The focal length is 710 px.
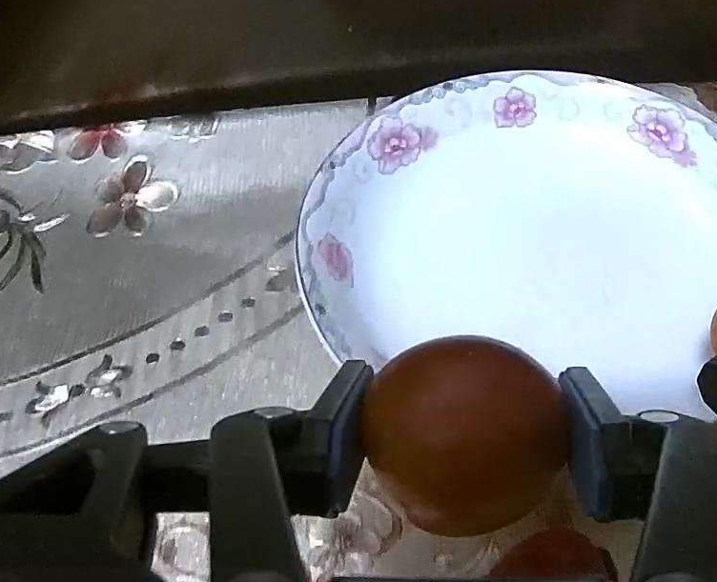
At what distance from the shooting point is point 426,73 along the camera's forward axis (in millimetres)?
324

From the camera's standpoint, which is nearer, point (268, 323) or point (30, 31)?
point (268, 323)

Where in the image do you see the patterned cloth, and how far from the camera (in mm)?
(80, 317), 262 mm

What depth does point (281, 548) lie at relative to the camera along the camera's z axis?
0.075 meters

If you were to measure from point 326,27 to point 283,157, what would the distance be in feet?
0.203

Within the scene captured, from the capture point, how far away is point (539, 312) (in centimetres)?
24.2

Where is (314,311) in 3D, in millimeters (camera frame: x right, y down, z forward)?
(-14, 6, 216)

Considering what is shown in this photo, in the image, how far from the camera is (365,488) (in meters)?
0.214

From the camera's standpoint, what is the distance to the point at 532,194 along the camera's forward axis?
0.900ft

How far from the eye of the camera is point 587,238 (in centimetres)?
26.0

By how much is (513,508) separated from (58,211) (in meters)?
0.246

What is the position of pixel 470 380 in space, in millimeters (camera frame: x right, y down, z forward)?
(20, 17, 130)

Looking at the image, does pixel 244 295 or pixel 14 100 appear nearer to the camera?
pixel 244 295

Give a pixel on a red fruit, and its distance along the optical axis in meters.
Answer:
(552, 555), 0.172 meters

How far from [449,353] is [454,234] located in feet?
0.444

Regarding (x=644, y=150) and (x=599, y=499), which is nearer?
(x=599, y=499)

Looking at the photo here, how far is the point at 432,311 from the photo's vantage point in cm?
24.5

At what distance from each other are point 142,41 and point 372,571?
9.53 inches

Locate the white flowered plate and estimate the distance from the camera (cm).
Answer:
[557,222], 26.5 cm

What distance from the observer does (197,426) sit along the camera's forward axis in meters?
0.231

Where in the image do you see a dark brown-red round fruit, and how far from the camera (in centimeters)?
(466, 446), 12.6 centimeters
